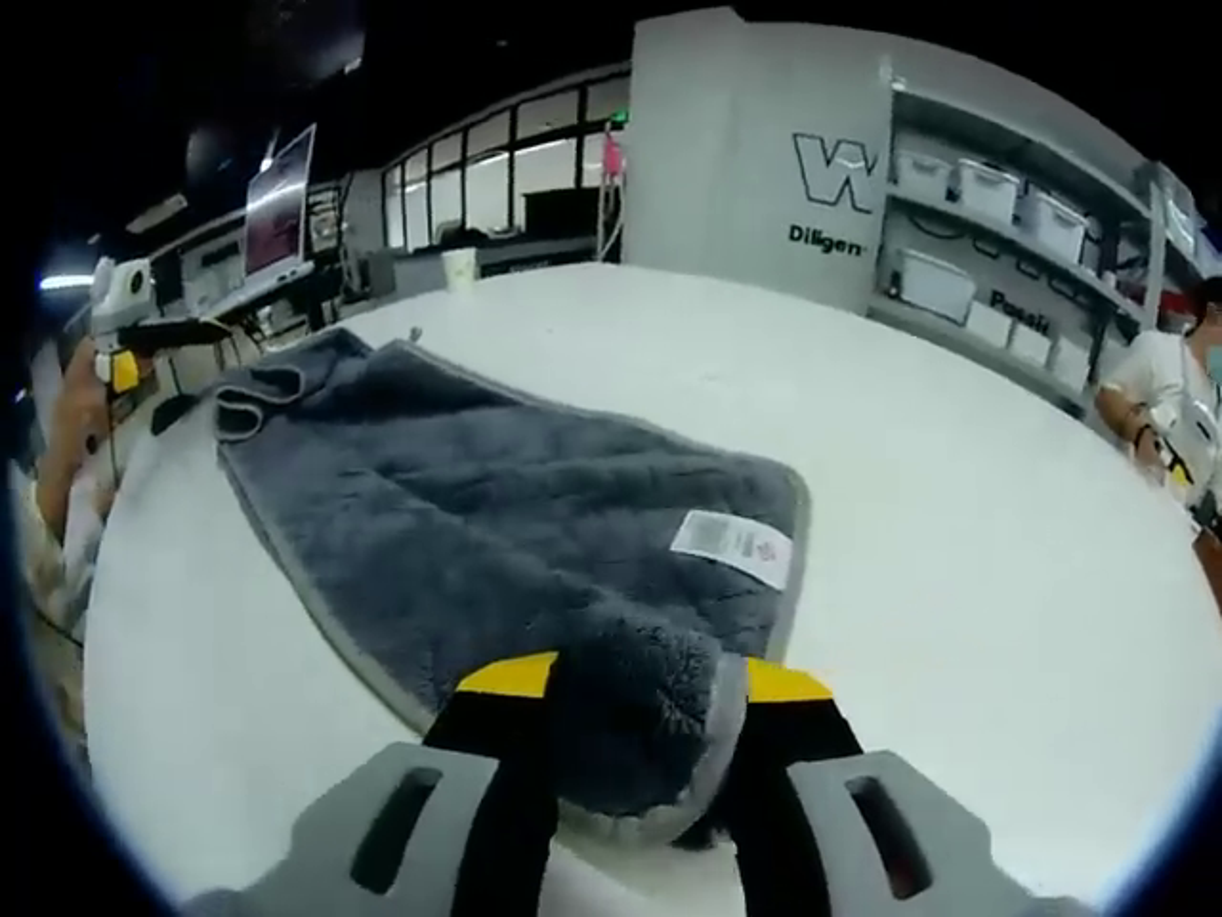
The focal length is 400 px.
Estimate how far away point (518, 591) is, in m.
0.132
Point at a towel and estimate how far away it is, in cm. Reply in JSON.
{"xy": [516, 545], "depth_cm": 15.6}
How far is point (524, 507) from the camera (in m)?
0.179
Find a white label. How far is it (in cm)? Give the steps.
Pixel: (734, 545)
Endpoints: (681, 523), (792, 565)
Apparent size = √((792 − 681)² + (565 − 523)²) = 119 px
Real size ≈ 5.3 cm
Distance = focal length × real size / apparent size = 400 × 5.3 / 119 = 17.8 cm
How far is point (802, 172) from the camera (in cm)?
173.9
